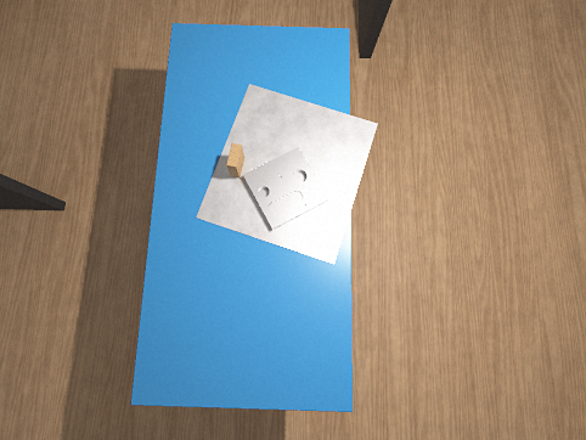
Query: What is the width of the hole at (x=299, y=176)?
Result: about 4 cm
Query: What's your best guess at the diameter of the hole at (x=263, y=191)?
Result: about 3 cm
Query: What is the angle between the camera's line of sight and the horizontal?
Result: about 77°
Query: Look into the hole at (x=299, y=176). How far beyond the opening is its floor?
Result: about 2 cm
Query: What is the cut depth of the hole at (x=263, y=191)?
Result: about 2 cm
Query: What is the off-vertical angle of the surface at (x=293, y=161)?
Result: about 90°
